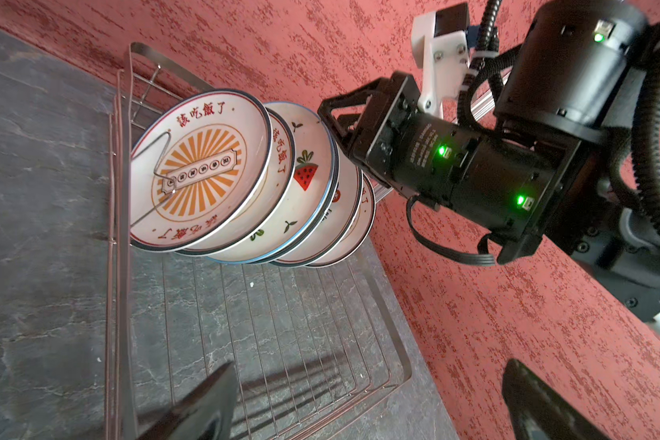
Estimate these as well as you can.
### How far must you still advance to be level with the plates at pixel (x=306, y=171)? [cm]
The forward distance from the fingertips along the gripper's pointing direction to the plates at pixel (x=306, y=171) is 24.8cm.

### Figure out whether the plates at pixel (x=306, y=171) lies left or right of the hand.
To bring the tool in line with the plates at pixel (x=306, y=171), nudge it left.

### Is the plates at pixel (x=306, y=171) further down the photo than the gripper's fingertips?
No.

